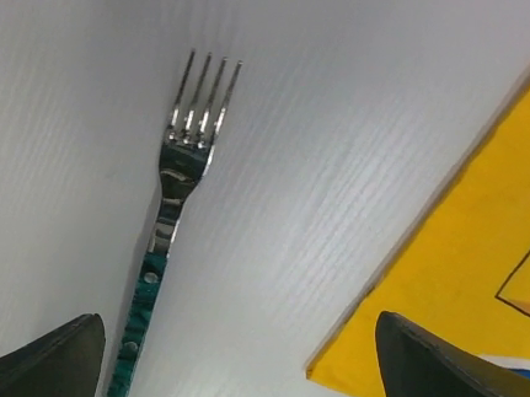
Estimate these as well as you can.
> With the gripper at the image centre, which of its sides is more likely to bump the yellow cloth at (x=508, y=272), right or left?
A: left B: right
B
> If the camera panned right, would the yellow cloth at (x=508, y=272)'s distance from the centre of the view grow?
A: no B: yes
A
